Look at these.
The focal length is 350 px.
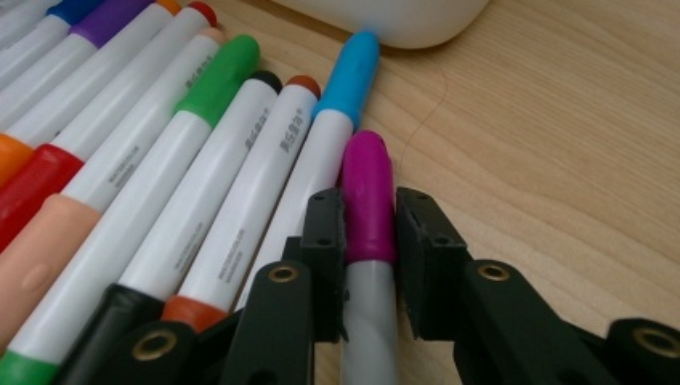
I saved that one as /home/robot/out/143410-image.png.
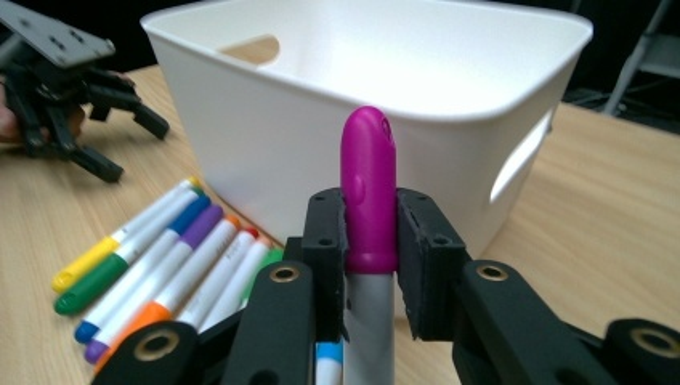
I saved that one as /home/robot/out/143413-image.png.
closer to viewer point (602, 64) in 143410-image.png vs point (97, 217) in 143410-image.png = point (97, 217) in 143410-image.png
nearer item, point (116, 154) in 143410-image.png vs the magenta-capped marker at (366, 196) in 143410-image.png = the magenta-capped marker at (366, 196) in 143410-image.png
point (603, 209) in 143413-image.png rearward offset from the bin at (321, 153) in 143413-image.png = 13.2 cm
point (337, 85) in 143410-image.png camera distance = 13.1 cm
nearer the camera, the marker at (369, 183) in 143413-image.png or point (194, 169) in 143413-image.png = the marker at (369, 183) in 143413-image.png
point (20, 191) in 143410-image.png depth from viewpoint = 10.5 cm
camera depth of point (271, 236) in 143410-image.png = 8.8 cm
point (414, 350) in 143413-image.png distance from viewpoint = 20.9 cm
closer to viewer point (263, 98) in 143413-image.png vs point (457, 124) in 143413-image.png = point (457, 124) in 143413-image.png
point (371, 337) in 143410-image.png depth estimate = 7.2 cm
